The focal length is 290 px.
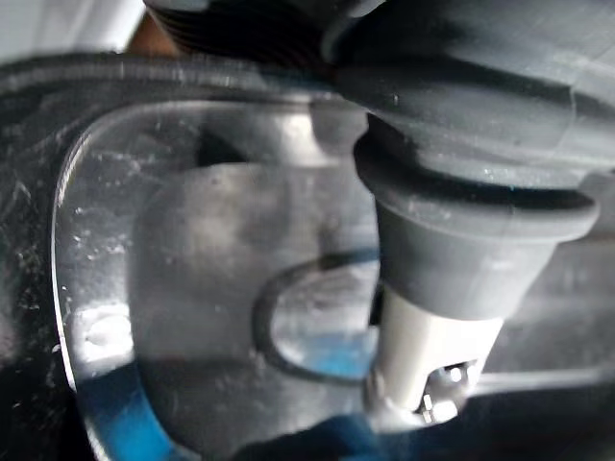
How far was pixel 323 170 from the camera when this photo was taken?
12.9 cm

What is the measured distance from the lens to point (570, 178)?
2.25 inches

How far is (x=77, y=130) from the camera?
9.8cm

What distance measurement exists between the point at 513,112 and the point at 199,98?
98mm

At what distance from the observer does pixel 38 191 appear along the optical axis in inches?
4.02

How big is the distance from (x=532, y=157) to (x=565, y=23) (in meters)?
0.025

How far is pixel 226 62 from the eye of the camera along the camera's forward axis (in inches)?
2.89

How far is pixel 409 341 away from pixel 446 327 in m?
0.012

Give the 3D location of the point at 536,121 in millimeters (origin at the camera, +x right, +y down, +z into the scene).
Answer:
(36, -19, 48)

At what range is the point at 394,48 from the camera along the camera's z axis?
62 millimetres

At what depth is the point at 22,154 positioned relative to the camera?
0.289 ft

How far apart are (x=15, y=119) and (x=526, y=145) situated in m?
0.124

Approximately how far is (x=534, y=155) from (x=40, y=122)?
126 millimetres

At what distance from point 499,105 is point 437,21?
2.8 centimetres

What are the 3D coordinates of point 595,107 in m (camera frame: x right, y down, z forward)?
(0.045, -0.021, 0.047)

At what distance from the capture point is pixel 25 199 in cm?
10.2

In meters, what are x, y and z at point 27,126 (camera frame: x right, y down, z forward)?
(-0.084, -0.033, 0.084)

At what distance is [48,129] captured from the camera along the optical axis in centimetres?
9.0
